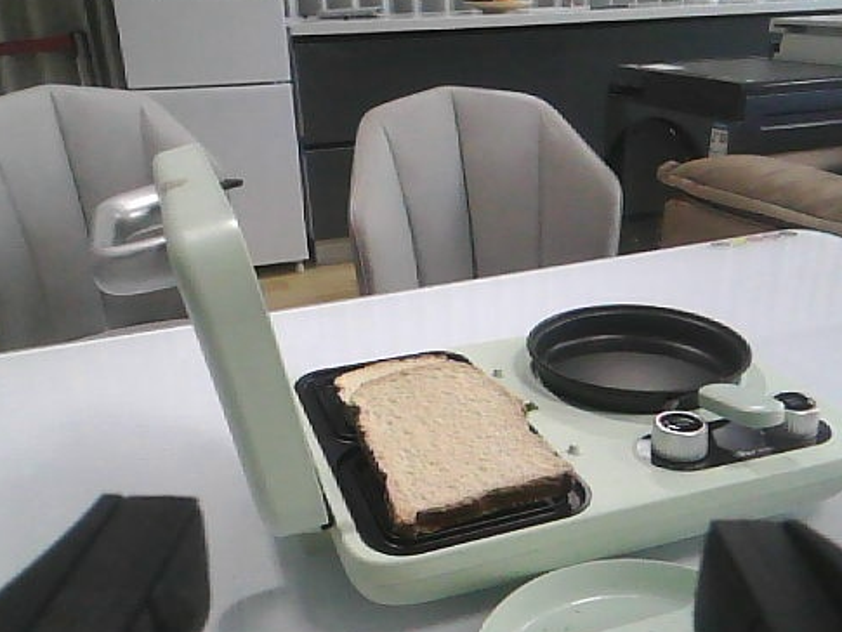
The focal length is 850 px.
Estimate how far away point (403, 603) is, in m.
0.461
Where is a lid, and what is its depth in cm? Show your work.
Location: (209, 257)
Opposite edges: (204, 353), (273, 330)
Span in the image = √((273 - 204)² + (353 - 330)²) = 73 px
Physical span ≈ 3.1 cm
Distance = focal length × physical span / span in the image = 850 × 3.1 / 73 = 36.1 cm
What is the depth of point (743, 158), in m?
1.889
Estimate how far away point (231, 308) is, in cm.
35.5
